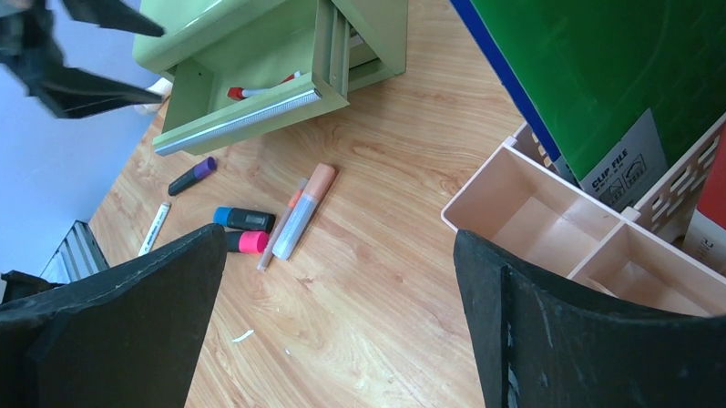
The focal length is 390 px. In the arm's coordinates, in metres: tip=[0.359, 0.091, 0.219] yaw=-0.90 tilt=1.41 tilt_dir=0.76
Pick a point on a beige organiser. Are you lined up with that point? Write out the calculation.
Beige organiser: pixel (600, 246)
Where the gripper would land if lowered vertically: (486, 320)
Gap right in the image ~ 0.087 m
Gap up in the image ~ 0.014 m
Image right, in the arm's axes = (cos(yaw), sin(yaw)) = (cos(-0.90), sin(-0.90)) = (0.622, -0.783)
Image up, in the arm's axes = (-sin(yaw), cos(yaw)) = (0.783, 0.622)
Move = gap right * image right + gap up * image up = 0.087 * (0.622, -0.783) + 0.014 * (0.783, 0.622) = (0.065, -0.059) m
Goal = tip + move = (0.359, 0.091) + (0.065, -0.059) = (0.424, 0.032) m
Length of the move = sqrt(0.065**2 + (-0.059)**2) = 0.088 m
Lined up (within 0.02 m)? 0.088 >= 0.02, so no
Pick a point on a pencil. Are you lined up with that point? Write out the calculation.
Pencil: pixel (302, 182)
Where the gripper would land if lowered vertically: (486, 320)
Gap right in the image ~ -0.192 m
Gap up in the image ~ 0.181 m
Image right, in the arm's axes = (cos(yaw), sin(yaw)) = (cos(-0.90), sin(-0.90)) = (0.622, -0.783)
Image up, in the arm's axes = (-sin(yaw), cos(yaw)) = (0.783, 0.622)
Move = gap right * image right + gap up * image up = -0.192 * (0.622, -0.783) + 0.181 * (0.783, 0.622) = (0.022, 0.263) m
Goal = tip + move = (0.359, 0.091) + (0.022, 0.263) = (0.381, 0.354) m
Length of the move = sqrt(0.022**2 + 0.263**2) = 0.264 m
Lined up (within 0.02 m)? 0.264 >= 0.02, so no
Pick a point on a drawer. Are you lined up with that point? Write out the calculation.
Drawer: pixel (294, 41)
Where the gripper would land if lowered vertically: (486, 320)
Gap right in the image ~ -0.141 m
Gap up in the image ~ 0.308 m
Image right, in the arm's axes = (cos(yaw), sin(yaw)) = (cos(-0.90), sin(-0.90)) = (0.622, -0.783)
Image up, in the arm's axes = (-sin(yaw), cos(yaw)) = (0.783, 0.622)
Move = gap right * image right + gap up * image up = -0.141 * (0.622, -0.783) + 0.308 * (0.783, 0.622) = (0.153, 0.302) m
Goal = tip + move = (0.359, 0.091) + (0.153, 0.302) = (0.512, 0.393) m
Length of the move = sqrt(0.153**2 + 0.302**2) = 0.339 m
Lined up (within 0.02 m)? 0.339 >= 0.02, so no
